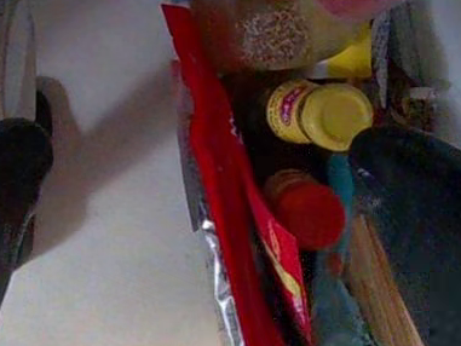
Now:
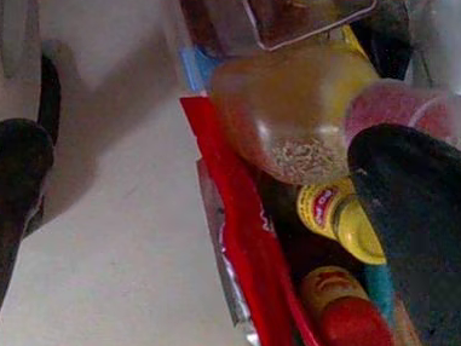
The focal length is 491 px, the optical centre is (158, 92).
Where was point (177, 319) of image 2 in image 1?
[157, 276]
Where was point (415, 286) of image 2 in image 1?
on the gripper
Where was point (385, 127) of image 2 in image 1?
on the gripper
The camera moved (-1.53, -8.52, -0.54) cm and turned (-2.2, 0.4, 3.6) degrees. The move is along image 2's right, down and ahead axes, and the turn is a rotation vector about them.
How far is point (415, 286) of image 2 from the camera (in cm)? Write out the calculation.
Match in image 1: it moves with the camera, so can't triangulate
Depth by eye ≈ 8.2 cm
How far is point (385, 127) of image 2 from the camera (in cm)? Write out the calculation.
Match in image 1: it moves with the camera, so can't triangulate
Depth by eye ≈ 9.6 cm
